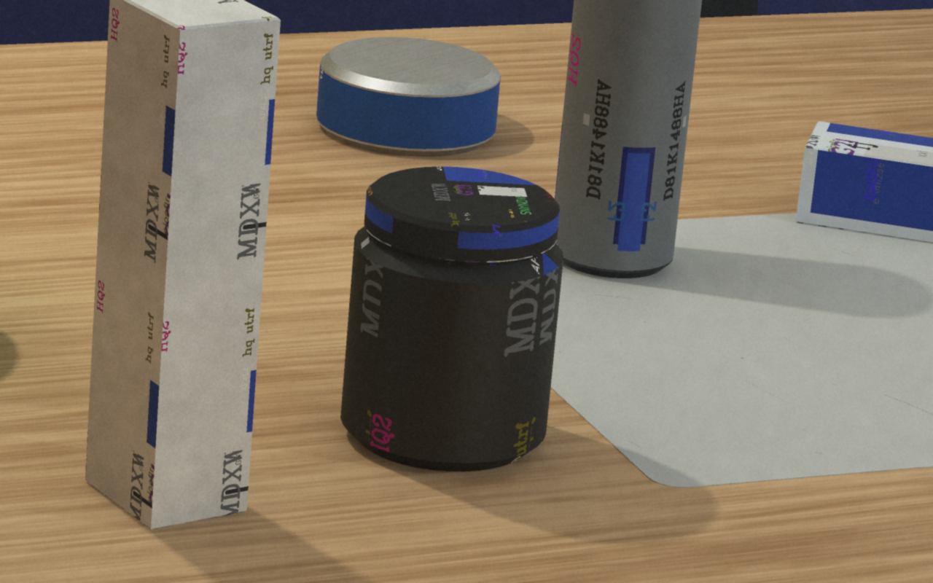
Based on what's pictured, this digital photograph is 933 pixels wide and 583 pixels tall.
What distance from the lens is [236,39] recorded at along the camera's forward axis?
1154 millimetres

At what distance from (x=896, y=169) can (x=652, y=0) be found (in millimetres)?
177

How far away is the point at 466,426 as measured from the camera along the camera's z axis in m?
1.260

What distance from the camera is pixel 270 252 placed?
58.25 inches

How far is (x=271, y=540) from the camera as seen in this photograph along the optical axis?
120.1 cm

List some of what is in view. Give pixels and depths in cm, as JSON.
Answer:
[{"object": "box", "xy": [181, 256], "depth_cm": 117.0}, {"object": "jar", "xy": [453, 318], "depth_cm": 124.5}]

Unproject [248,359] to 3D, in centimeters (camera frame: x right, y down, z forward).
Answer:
(-7.5, 2.3, 120.0)

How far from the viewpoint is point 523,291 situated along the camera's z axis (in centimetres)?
125.0

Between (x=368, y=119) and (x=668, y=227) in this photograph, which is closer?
(x=668, y=227)

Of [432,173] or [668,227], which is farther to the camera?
[668,227]

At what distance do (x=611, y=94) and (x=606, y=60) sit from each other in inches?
0.57

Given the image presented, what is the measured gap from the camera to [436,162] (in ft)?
5.302

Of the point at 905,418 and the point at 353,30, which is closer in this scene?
the point at 905,418

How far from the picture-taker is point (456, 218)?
4.084 feet

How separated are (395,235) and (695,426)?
158mm

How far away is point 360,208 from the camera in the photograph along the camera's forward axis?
154.5 centimetres

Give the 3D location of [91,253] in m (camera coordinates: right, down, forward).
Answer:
(-0.156, -0.016, 1.459)

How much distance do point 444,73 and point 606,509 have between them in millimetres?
422
